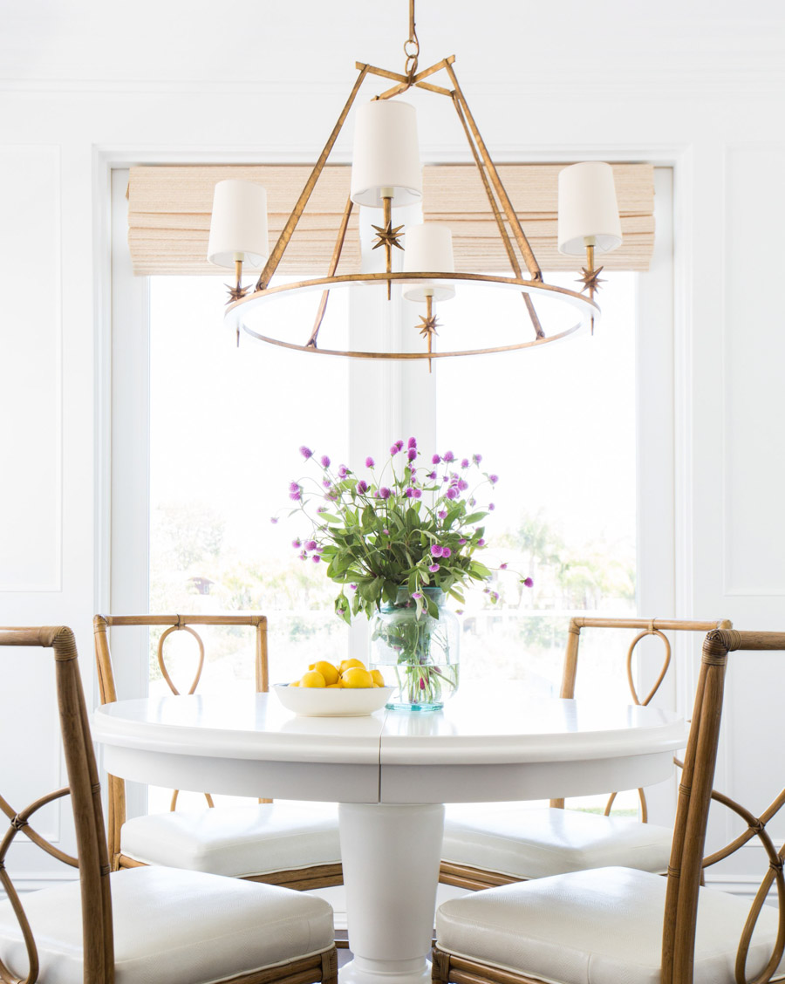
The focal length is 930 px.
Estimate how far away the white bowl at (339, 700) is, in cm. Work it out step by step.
Edge pixels: (274, 690), (391, 694)
True size ≈ 20.6 cm
Size in the image = √((391 − 274)² + (694 − 690)²) = 117 px
Depth = focal length × true size / size in the image = 930 × 20.6 / 117 = 163.7 cm
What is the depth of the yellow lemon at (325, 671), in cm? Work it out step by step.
Edge pixels: (316, 662), (337, 683)
True size ≈ 5.4 cm
Size in the image = √((337 − 316)² + (683 − 662)²) = 30 px
Depth = focal length × true size / size in the image = 930 × 5.4 / 30 = 167.4 cm
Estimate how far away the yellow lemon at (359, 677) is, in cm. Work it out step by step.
Edge pixels: (341, 678), (373, 679)
True size ≈ 5.7 cm
Size in the image = √((373 − 341)² + (679 − 678)²) = 32 px
Depth = focal length × true size / size in the image = 930 × 5.7 / 32 = 165.7 cm
